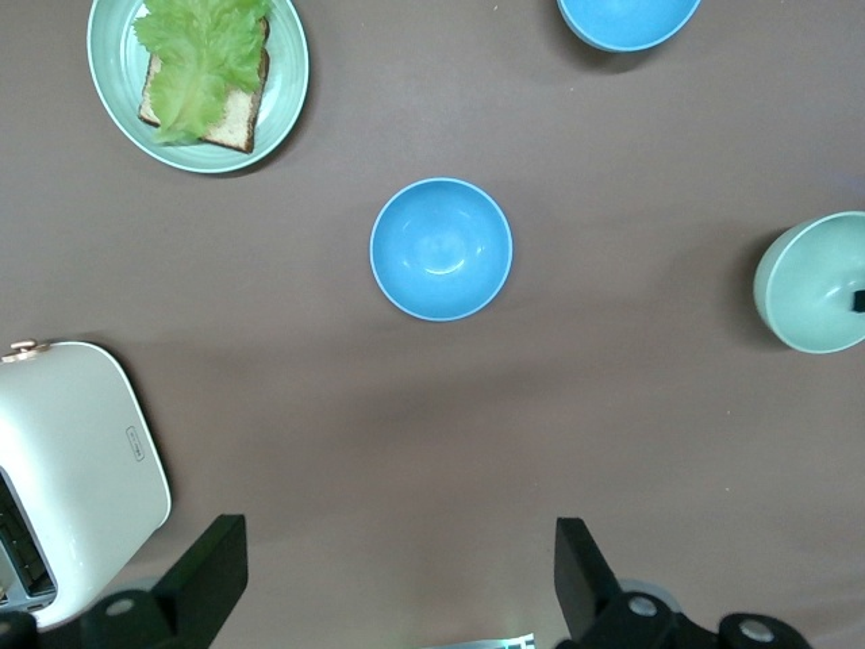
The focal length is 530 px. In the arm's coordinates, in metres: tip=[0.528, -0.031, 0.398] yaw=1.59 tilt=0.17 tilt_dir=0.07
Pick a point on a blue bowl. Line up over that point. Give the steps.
Blue bowl: at (439, 242)
Spot straight below the gripper: (422, 295)
Error right in the picture ≈ 0.019 m
Error up in the picture ≈ 0.052 m
Picture right, in the arm's axes = (cos(yaw), sin(yaw)) = (cos(1.59), sin(1.59)) = (-0.019, 1.000)
Picture up, in the arm's axes = (-sin(yaw), cos(yaw)) = (-1.000, -0.019)
Move = error right × picture right + error up × picture up = 0.019 × (-0.019, 1.000) + 0.052 × (-1.000, -0.019) = (-0.052, 0.018) m
New position = tip + move = (0.528, -0.031) + (-0.052, 0.018) = (0.476, -0.013) m
Distance to move = √((-0.052)² + 0.018²) = 0.055 m
Lined up already (within 0.02 m)? 0.055 ≥ 0.02, so no
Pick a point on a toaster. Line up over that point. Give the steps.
Toaster: at (85, 494)
Spot straight below the gripper: (422, 295)
Error right in the picture ≈ -0.310 m
Error up in the picture ≈ -0.157 m
Picture right, in the arm's axes = (cos(yaw), sin(yaw)) = (cos(1.59), sin(1.59)) = (-0.019, 1.000)
Picture up, in the arm's axes = (-sin(yaw), cos(yaw)) = (-1.000, -0.019)
Move = error right × picture right + error up × picture up = -0.310 × (-0.019, 1.000) + (-0.157) × (-1.000, -0.019) = (0.163, -0.307) m
New position = tip + move = (0.528, -0.031) + (0.163, -0.307) = (0.691, -0.338) m
Distance to move = √(0.163² + (-0.307)²) = 0.348 m
Lined up already (within 0.02 m)? 0.348 ≥ 0.02, so no
